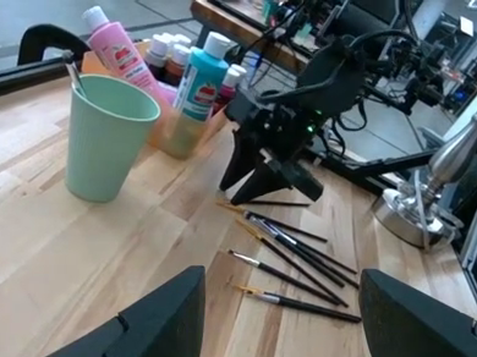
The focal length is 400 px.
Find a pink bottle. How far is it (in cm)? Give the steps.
Pixel: (110, 42)
Edge pixels: (106, 67), (135, 48)
Size in pixels = sqrt((135 - 106)^2 + (67 - 48)^2) = 35 px
Real size ≈ 4.5 cm
Distance = focal length * real size / size in pixels = 400 * 4.5 / 35 = 51.4 cm
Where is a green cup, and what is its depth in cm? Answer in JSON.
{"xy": [110, 141], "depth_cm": 35.6}
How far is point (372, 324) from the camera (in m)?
0.095
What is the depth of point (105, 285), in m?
0.335
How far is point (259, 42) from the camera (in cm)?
179.5
